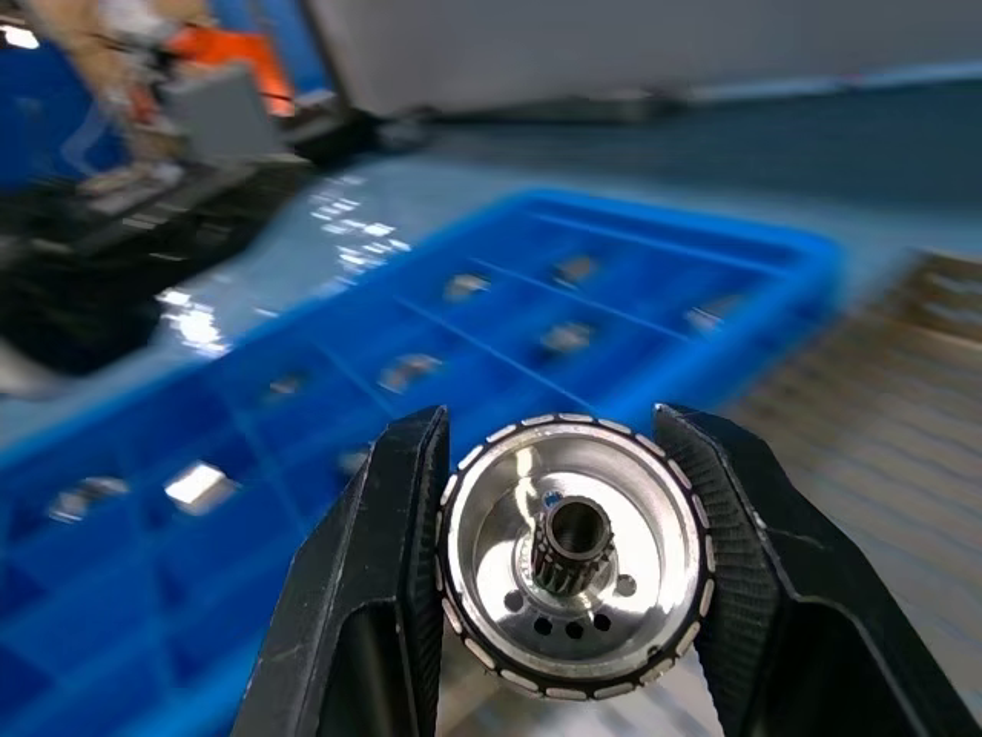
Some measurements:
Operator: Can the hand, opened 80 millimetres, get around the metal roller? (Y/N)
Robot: Y.
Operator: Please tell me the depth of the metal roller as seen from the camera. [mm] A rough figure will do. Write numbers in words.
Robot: Seventy-one millimetres.
